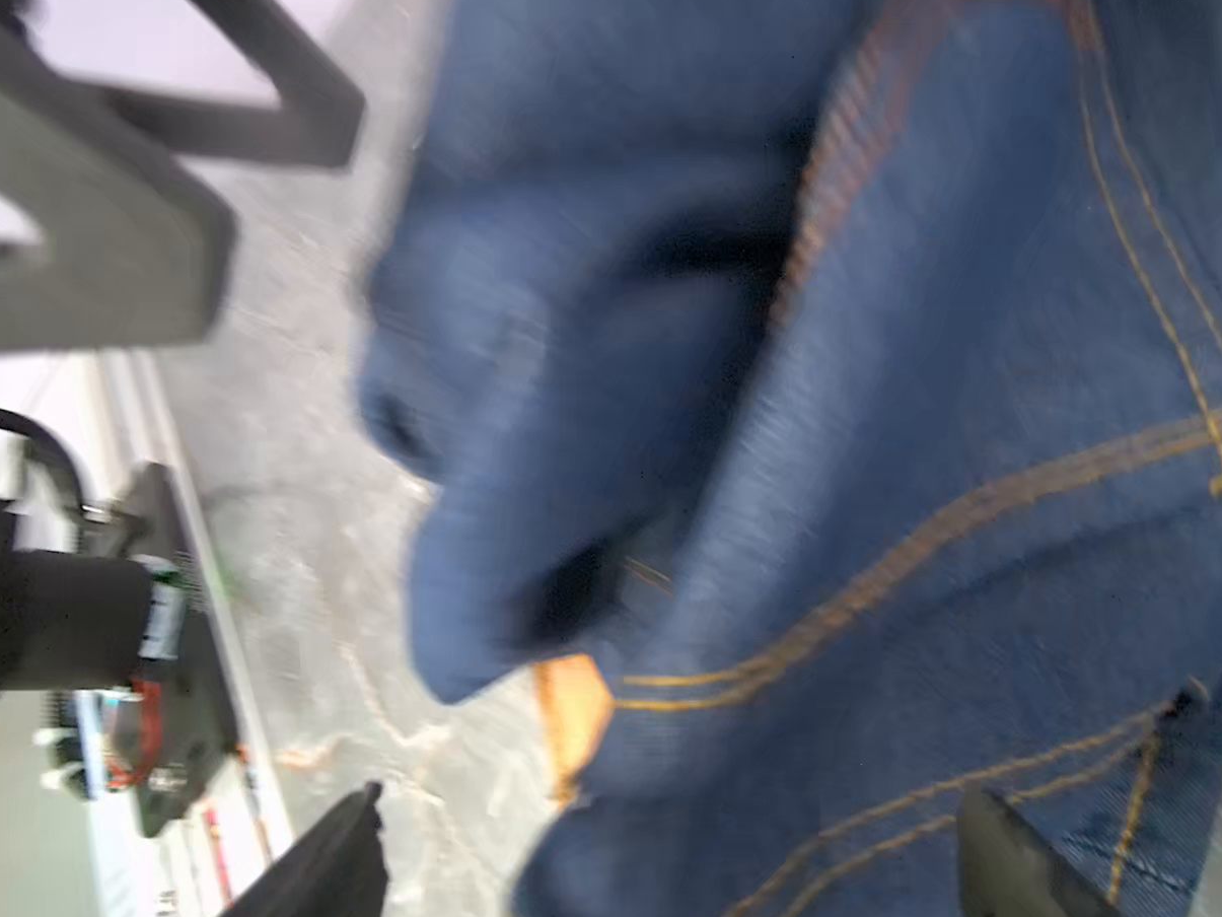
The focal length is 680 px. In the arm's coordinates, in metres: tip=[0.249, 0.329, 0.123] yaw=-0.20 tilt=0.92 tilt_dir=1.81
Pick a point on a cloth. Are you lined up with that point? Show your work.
Cloth: at (875, 268)
Where the gripper would land, going straight down: (856, 765)
Error right in the image ≈ 0.039 m
Error up in the image ≈ 0.067 m
Image right, in the arm's axes = (cos(yaw), sin(yaw)) = (cos(-0.20), sin(-0.20)) = (0.980, -0.199)
Image up, in the arm's axes = (-sin(yaw), cos(yaw)) = (0.199, 0.980)
Move = error right × image right + error up × image up = 0.039 × (0.980, -0.199) + 0.067 × (0.199, 0.980) = (0.052, 0.058) m
New position = tip + move = (0.249, 0.329) + (0.052, 0.058) = (0.301, 0.387) m
Length of the move = √(0.052² + 0.058²) = 0.078 m
Lined up (within 0.02 m)? 0.078 ≥ 0.02, so no
